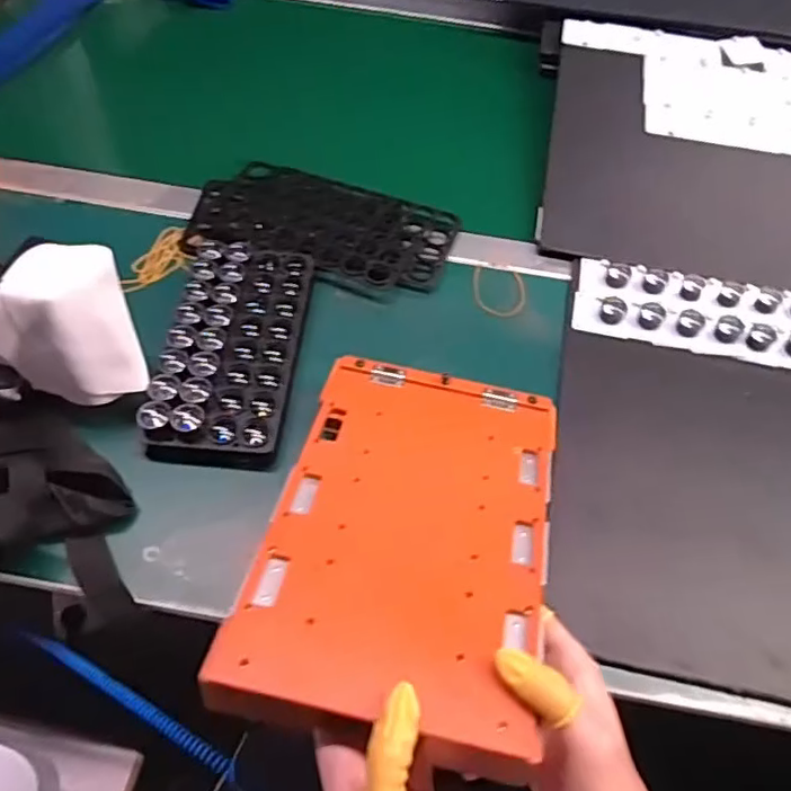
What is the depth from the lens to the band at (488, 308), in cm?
61.4
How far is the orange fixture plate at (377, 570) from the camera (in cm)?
41.5
